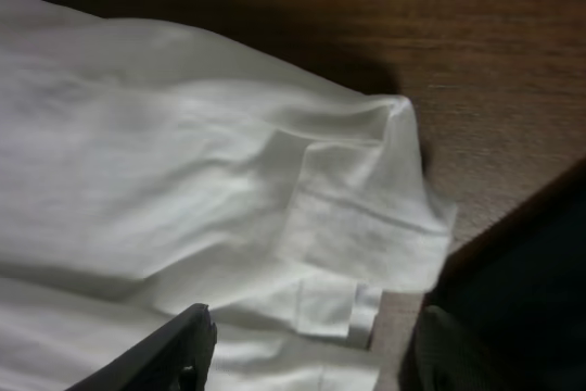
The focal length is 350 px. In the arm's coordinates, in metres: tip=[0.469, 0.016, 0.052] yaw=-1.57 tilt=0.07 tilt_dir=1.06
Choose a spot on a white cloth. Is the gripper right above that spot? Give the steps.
White cloth: at (192, 177)
Going straight down, the gripper lands at: (319, 257)
Gap right in the picture: about -0.053 m
Gap up in the picture: about 0.019 m
Picture right, in the arm's axes = (cos(yaw), sin(yaw)) = (cos(-1.57), sin(-1.57)) = (0.001, -1.000)
Picture up, in the arm's axes = (-sin(yaw), cos(yaw)) = (1.000, 0.001)
Move = gap right * picture right + gap up * picture up = -0.053 * (0.001, -1.000) + 0.019 * (1.000, 0.001) = (0.019, 0.053) m
Goal = tip + move = (0.469, 0.016) + (0.019, 0.053) = (0.488, 0.069) m
Length of the move = sqrt(0.019^2 + 0.053^2) = 0.056 m
Lined up (within 0.02 m)? 0.056 >= 0.02, so no
